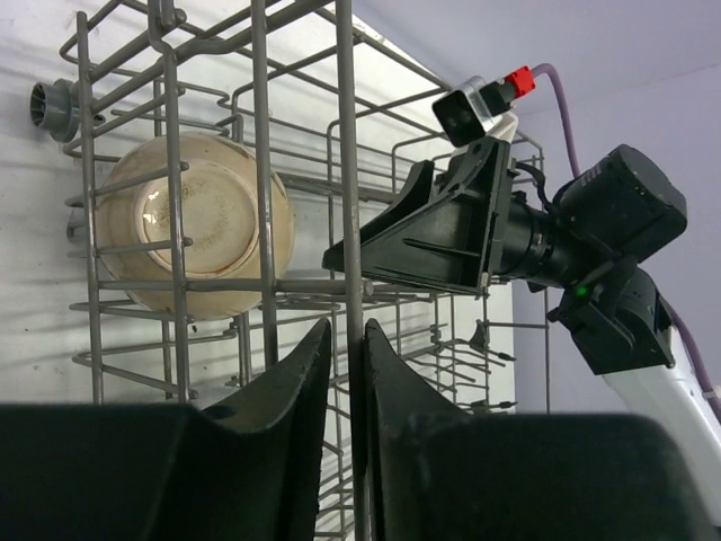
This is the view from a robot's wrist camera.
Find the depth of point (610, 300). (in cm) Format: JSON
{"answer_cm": 32.0}
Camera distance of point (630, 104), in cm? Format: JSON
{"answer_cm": 79.8}
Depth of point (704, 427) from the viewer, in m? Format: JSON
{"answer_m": 0.340}
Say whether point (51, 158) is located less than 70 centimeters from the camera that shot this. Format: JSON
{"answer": true}
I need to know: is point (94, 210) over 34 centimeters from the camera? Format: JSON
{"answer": false}
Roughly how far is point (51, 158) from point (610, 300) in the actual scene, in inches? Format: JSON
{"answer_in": 15.3}
